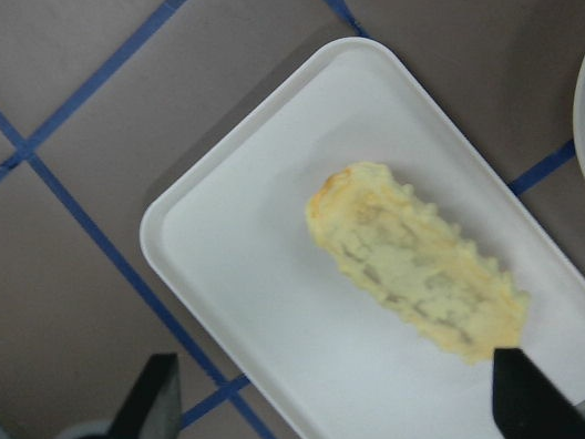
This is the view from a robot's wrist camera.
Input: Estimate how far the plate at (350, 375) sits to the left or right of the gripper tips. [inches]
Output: right by 1
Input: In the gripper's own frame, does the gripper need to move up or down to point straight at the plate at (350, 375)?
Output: down
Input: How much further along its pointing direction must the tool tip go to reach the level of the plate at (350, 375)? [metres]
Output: 0.20
